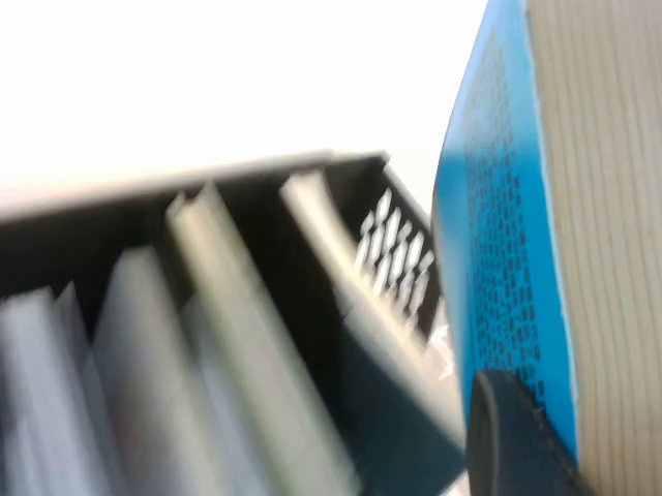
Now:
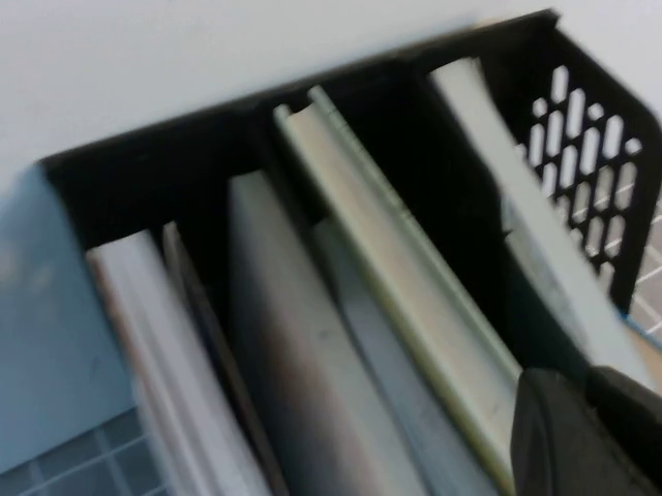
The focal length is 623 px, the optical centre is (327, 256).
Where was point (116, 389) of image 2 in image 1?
out of view
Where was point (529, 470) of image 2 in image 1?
on the gripper
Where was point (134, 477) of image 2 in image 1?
out of view
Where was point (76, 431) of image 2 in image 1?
out of view
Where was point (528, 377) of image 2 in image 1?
on the gripper
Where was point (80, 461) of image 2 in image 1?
out of view
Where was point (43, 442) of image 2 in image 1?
out of view
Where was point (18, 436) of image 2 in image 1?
out of view
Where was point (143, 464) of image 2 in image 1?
out of view
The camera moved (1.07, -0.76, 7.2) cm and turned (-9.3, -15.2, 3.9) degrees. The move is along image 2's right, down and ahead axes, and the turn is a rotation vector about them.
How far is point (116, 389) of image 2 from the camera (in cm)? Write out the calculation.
Match in image 1: out of view, so can't triangulate
Estimated depth ≈ 47.7 cm
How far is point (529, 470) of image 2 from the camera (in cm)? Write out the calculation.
Match in image 1: it moves with the camera, so can't triangulate
Estimated depth ≈ 10.2 cm
